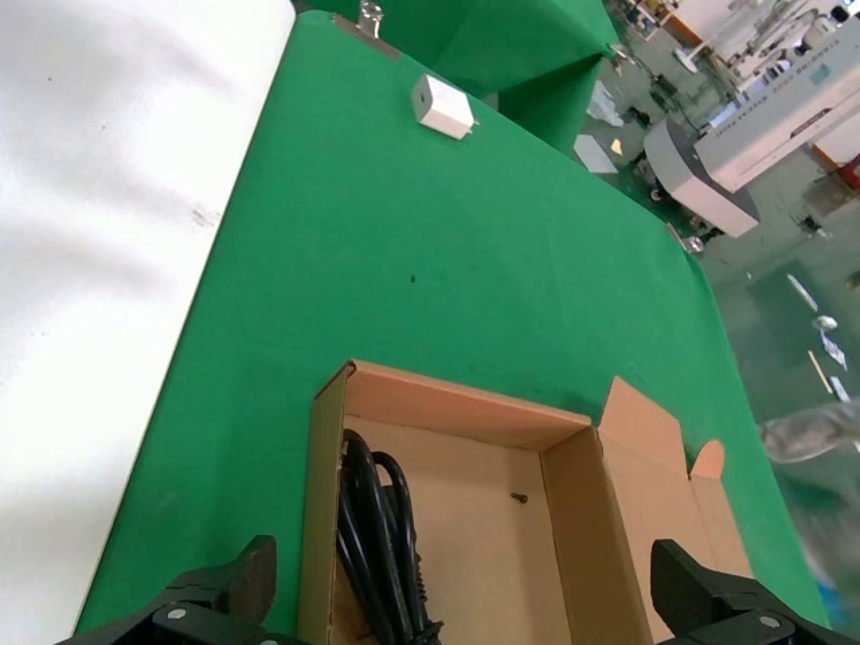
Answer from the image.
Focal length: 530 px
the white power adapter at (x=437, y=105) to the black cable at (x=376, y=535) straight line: 41 cm
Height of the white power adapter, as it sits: 3 cm
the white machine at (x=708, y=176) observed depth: 277 cm
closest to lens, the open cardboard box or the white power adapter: the open cardboard box
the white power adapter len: 7 cm
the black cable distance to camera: 24 cm
